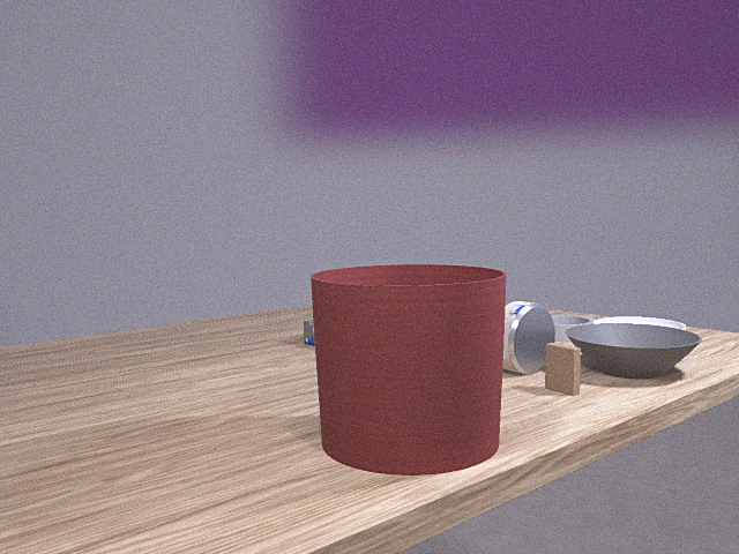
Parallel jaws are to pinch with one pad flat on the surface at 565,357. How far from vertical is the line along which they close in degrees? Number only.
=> 90
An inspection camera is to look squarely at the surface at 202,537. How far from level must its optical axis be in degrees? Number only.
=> 90
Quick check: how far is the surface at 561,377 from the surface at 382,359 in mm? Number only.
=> 300
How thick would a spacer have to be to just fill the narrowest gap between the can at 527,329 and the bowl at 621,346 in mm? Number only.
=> 12
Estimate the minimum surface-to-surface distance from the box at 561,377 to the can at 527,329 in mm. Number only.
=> 46
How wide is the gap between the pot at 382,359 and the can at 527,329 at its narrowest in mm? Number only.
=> 152
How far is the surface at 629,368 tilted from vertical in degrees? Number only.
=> 45
